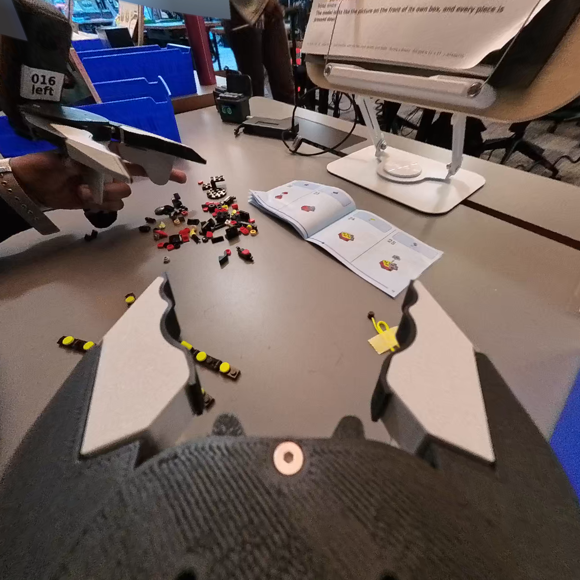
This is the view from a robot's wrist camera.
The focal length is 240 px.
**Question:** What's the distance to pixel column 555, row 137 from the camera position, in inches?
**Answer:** ~89 in

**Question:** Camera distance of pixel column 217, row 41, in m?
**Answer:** ~3.12 m

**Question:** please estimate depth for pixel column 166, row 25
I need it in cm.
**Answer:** ~288 cm

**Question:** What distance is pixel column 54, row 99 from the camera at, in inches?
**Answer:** ~10 in

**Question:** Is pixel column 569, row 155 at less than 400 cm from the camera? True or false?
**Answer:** true

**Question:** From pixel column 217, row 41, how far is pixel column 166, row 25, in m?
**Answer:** ~0.58 m

